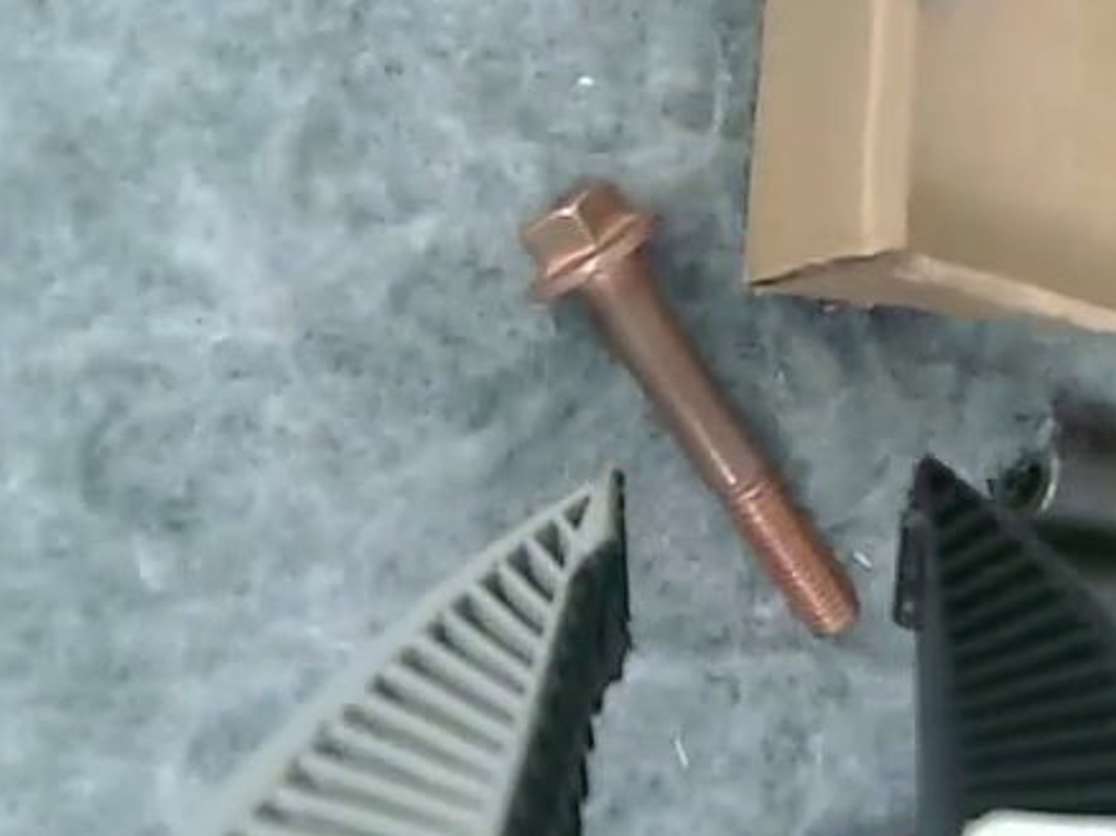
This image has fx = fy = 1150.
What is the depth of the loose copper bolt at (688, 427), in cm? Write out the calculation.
Actual size ≈ 6.4 cm
Endpoints: (563, 197), (772, 582)
Size in pixels = √((772 - 563)² + (582 - 197)²) = 438 px
Depth = focal length · actual size / size in pixels = 1150 · 6.4 / 438 = 16.8 cm
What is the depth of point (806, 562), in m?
0.168
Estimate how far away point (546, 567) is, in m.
0.114
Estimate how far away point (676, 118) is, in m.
0.166
